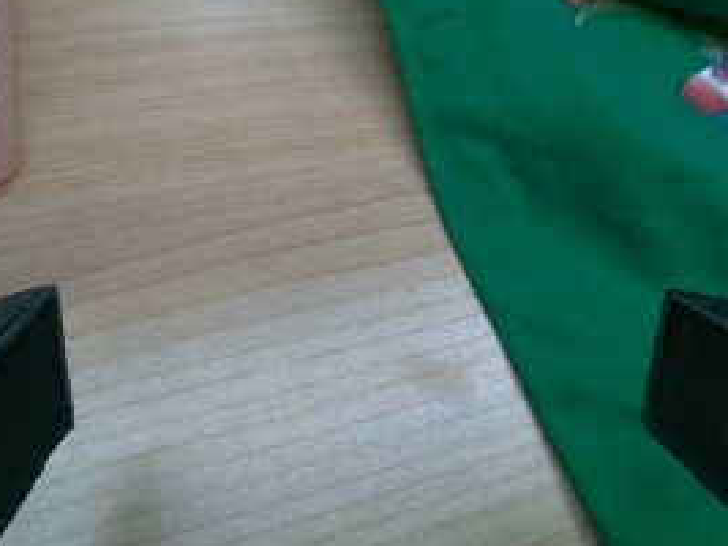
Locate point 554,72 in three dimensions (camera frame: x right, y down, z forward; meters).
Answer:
(0.049, -0.052, 0.158)

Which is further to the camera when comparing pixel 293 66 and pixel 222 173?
pixel 293 66

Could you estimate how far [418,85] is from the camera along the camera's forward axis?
6.63 inches

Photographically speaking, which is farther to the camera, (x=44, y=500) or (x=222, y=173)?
(x=222, y=173)

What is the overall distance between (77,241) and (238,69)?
74 millimetres

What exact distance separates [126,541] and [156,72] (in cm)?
13.1

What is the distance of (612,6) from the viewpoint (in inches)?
8.25

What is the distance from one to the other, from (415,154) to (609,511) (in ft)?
0.32

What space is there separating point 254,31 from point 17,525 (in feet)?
0.51

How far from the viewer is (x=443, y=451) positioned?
0.12 m

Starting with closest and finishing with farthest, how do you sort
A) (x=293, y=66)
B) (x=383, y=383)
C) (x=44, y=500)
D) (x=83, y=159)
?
(x=44, y=500), (x=383, y=383), (x=83, y=159), (x=293, y=66)

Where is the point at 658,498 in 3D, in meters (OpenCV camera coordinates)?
(0.057, 0.044, 0.122)

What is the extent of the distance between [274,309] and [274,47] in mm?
94

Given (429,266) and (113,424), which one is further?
(429,266)

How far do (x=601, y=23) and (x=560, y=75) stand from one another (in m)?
0.06

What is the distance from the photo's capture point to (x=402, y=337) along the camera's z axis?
136 millimetres

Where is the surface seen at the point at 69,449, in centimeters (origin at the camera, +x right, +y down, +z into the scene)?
(-5.9, 3.5, 11.3)

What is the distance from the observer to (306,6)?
0.651 ft

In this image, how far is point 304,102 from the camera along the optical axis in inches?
6.83

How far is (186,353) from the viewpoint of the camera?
127mm

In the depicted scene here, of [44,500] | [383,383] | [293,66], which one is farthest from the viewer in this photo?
[293,66]

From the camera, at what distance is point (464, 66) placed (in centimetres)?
16.5

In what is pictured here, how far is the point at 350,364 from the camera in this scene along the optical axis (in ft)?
0.43
